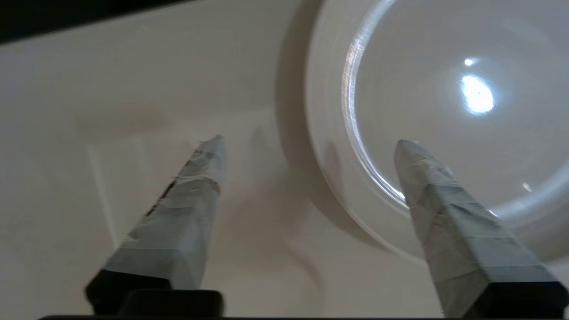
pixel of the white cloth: Not in this picture
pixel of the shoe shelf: Shoe shelf not visible
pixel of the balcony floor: Can't see any balcony floor
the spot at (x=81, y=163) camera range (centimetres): 18
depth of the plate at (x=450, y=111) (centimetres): 17
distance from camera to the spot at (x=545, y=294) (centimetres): 6
